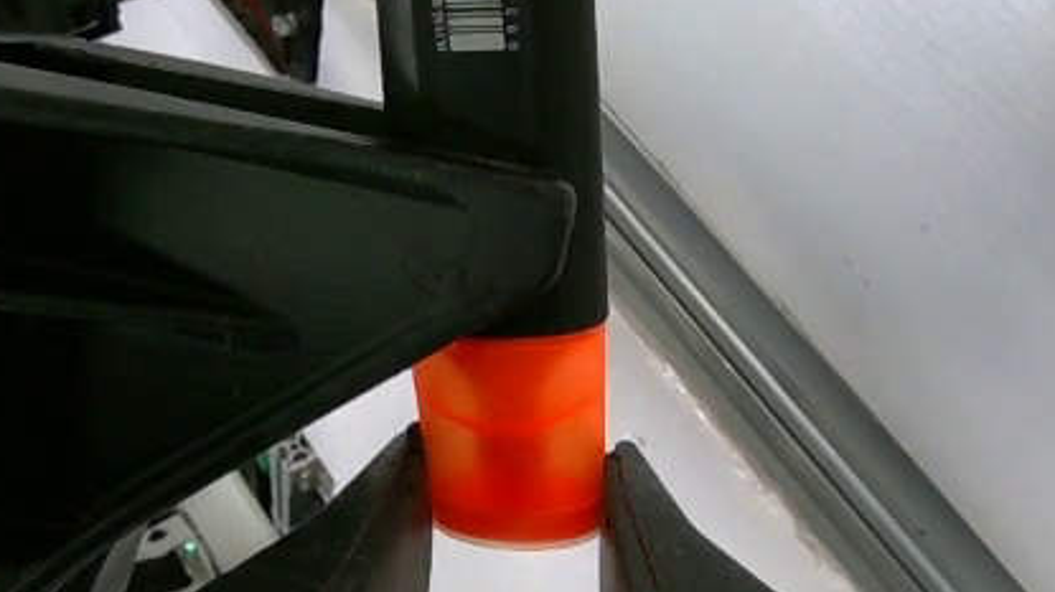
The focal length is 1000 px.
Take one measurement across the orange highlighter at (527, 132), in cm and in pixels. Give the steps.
Real size ≈ 2.2 cm
Endpoints: (407, 139), (597, 128)
Apparent size = sqrt((597 - 407)^2 + (139 - 128)^2) = 190 px
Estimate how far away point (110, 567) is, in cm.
16.6
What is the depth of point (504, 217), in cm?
11.1
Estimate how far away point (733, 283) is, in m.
0.318
